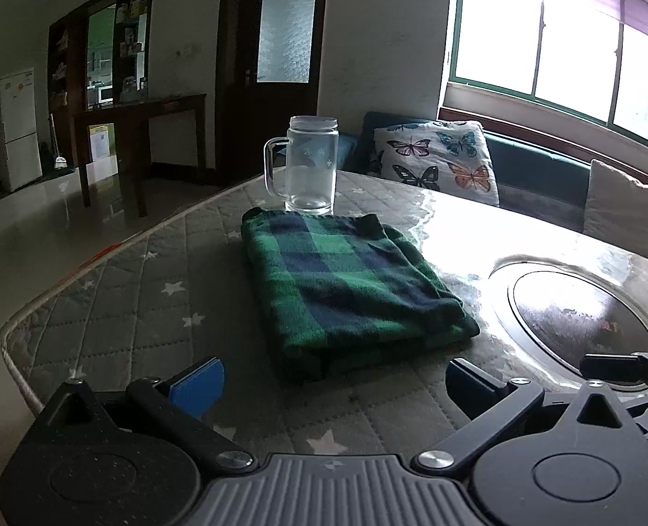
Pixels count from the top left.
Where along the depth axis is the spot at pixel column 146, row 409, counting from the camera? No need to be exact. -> 78 millimeters, roughly.
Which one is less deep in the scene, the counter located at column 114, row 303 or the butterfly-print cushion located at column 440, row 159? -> I'd say the counter.
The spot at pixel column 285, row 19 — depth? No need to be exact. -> It's 2246 millimeters away.
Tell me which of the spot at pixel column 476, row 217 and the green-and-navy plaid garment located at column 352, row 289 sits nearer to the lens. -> The green-and-navy plaid garment located at column 352, row 289 is closer.
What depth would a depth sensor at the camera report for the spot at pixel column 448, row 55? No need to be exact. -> Roughly 1932 millimeters.
